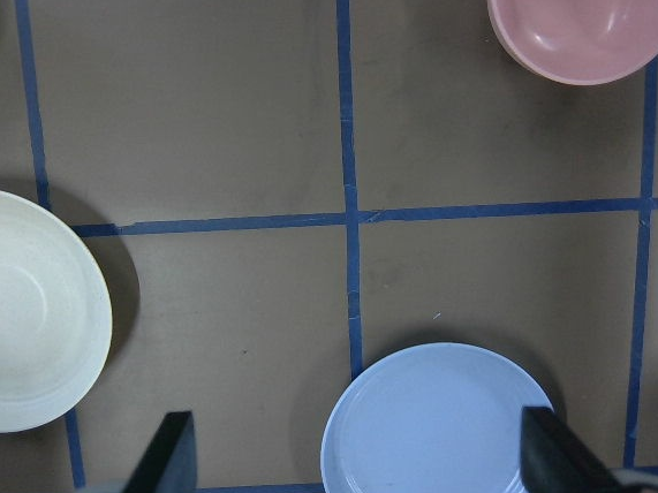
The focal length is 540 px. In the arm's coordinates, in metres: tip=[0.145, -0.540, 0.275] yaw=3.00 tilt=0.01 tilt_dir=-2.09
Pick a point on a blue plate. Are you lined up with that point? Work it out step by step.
Blue plate: at (423, 430)
Going straight down, the gripper lands at: (328, 264)
Offset right in the image ≈ 0.079 m
Offset up in the image ≈ -0.147 m
Image right, in the arm's axes = (cos(yaw), sin(yaw)) = (cos(3.00), sin(3.00)) = (-0.990, 0.141)
Image up, in the arm's axes = (-sin(yaw), cos(yaw)) = (-0.141, -0.990)
Move = offset right × image right + offset up × image up = 0.079 × (-0.990, 0.141) + (-0.147) × (-0.141, -0.990) = (-0.057, 0.157) m
Goal = tip + move = (0.145, -0.540) + (-0.057, 0.157) = (0.088, -0.383) m
Length of the move = √((-0.057)² + 0.157²) = 0.167 m
Lined up (within 0.02 m)? 0.167 ≥ 0.02, so no
